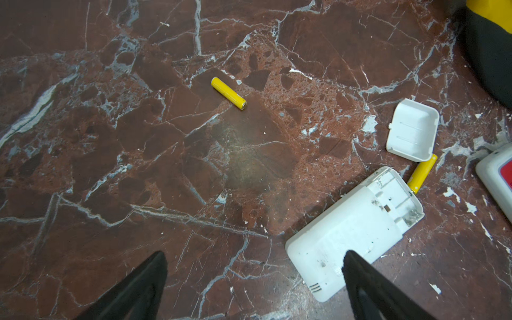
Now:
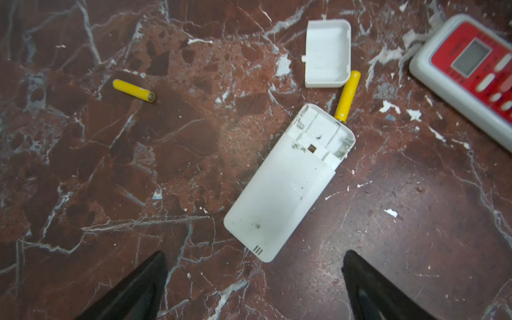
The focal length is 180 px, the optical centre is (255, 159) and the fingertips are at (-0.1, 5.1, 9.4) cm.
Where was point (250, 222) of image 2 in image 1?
[316, 258]
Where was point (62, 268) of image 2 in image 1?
[96, 239]
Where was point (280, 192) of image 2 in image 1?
[352, 240]
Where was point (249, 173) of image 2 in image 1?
[317, 208]
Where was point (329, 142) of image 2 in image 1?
[397, 207]
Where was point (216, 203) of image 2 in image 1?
[278, 226]
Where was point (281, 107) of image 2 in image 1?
[359, 159]
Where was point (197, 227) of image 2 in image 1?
[253, 243]
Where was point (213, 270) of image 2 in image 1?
[258, 292]
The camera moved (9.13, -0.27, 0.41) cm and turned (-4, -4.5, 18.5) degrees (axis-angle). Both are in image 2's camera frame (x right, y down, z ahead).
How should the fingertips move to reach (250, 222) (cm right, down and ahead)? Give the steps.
Same point in image 1: (316, 258)
Lens distortion: small
Without the rotation = (316, 258) rotated by (4, 4.5, -18.5) degrees = (357, 219)
Disparity in x = 357 - 250 = 107 px
Pixels from centre = 357 - 255 = 102 px
Depth = (focal length * move right - pixels from centre * move ahead) / disparity = (180 * 9.13 - 102 * 0.41) / 107 = (1643.4 - 41.82) / 107 = 1601.58 / 107 = 15.0 cm
Right of the camera ≈ -0.4 cm
Down from the camera ≈ 4.9 cm
From the fingertips = (right, down, depth) - fingertips = (-0.4, 4.9, 15.0) - (-0.1, 5.1, 9.4) = (-0.3, -0.2, 5.6) cm
Between the fingers? no
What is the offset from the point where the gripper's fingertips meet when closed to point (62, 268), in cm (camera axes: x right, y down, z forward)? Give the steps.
Same point in image 1: (96, 239)
Lens distortion: small
Without the rotation = (96, 239) rotated by (4, 4.5, -18.5) degrees = (152, 260)
Disparity in x = 152 - 62 = 90 px
Pixels from centre = 152 - 255 = -103 px
Depth = (focal length * move right - pixels from centre * move ahead) / disparity = (180 * 9.13 - (-103) * 0.41) / 90 = (1643.4 - (-42.23)) / 90 = 1685.63 / 90 = 18.7 cm
Right of the camera ≈ -20.1 cm
Down from the camera ≈ 10.6 cm
From the fingertips = (right, down, depth) - fingertips = (-20.1, 10.6, 18.7) - (-0.1, 5.1, 9.4) = (-20.0, 5.5, 9.3) cm
Between the fingers? no
